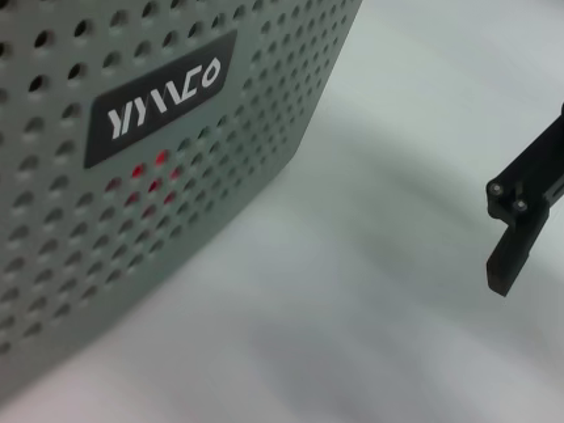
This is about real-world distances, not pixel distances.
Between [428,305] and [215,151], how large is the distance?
12.6 centimetres

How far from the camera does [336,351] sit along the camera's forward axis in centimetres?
29.8

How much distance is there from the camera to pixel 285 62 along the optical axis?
27.2 centimetres

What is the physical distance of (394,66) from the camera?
1.643 feet

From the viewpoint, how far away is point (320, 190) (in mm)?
373

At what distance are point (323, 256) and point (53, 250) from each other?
15.4 cm

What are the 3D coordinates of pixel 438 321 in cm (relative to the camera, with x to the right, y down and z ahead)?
(6.5, 4.5, 32.8)

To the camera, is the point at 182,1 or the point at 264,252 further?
the point at 264,252

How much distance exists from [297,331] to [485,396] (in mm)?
77

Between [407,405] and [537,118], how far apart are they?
0.920 feet

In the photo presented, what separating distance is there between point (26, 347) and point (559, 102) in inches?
16.64

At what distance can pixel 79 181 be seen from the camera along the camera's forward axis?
195mm

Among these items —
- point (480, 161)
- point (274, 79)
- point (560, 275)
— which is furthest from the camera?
point (480, 161)

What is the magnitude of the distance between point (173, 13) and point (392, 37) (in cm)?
36.9

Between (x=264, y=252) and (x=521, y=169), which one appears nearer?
(x=521, y=169)

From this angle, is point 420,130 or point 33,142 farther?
point 420,130

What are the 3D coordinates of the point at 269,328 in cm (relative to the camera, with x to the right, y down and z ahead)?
(-0.5, 4.3, 29.7)

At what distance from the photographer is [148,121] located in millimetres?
206

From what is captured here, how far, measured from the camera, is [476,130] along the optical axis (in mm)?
469

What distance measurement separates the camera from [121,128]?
0.197m

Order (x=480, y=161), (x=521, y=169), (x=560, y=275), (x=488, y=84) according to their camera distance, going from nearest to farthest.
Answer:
(x=521, y=169) → (x=560, y=275) → (x=480, y=161) → (x=488, y=84)

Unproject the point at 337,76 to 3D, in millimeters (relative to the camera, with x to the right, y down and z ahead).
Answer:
(33, -80, 466)

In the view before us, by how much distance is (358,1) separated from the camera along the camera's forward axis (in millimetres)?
320
